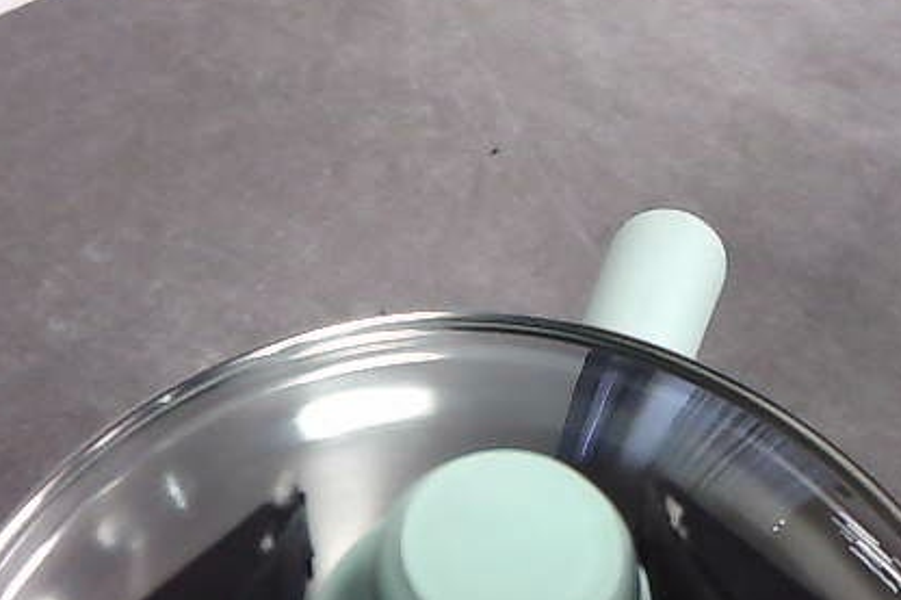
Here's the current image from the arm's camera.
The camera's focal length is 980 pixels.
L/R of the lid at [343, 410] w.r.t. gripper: left
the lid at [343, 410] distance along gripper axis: 5.5 cm
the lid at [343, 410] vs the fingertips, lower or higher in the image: higher
